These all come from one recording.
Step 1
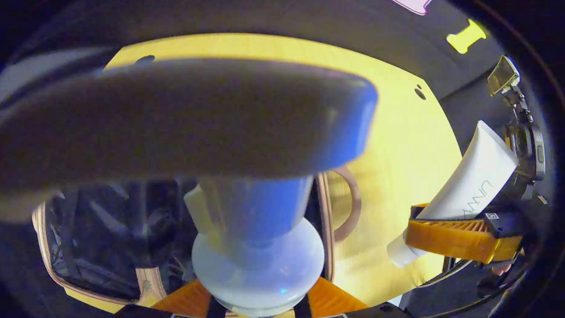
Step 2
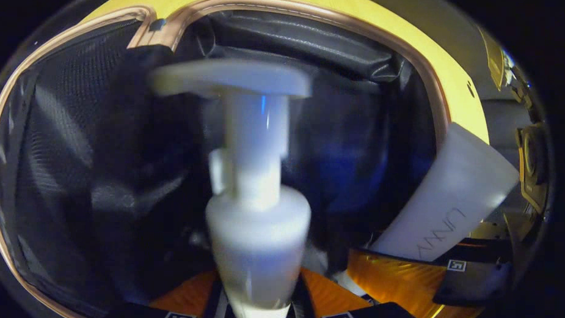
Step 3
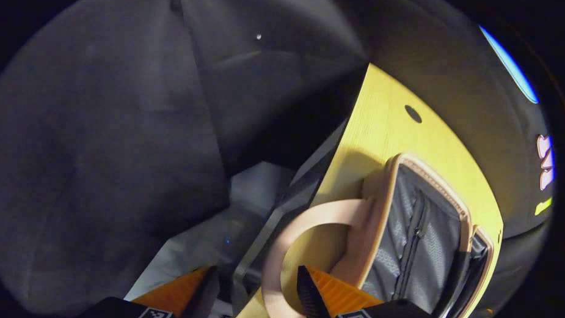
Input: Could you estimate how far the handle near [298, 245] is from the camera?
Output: 17.6 centimeters.
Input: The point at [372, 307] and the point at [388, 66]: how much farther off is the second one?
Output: 32.4 centimeters.
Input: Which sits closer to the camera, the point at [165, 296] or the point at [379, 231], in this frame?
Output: The point at [165, 296].
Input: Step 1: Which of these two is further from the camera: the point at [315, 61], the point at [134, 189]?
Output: The point at [315, 61].
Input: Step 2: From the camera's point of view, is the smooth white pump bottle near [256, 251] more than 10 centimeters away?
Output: No.
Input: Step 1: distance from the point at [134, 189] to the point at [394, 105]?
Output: 59.0 centimeters.
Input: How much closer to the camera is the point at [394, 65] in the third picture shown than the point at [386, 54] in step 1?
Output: 12.1 centimeters.
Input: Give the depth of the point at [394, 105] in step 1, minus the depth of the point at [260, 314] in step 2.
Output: 36.5 centimeters.
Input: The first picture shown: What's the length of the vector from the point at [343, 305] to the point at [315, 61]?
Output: 51.4 centimeters.
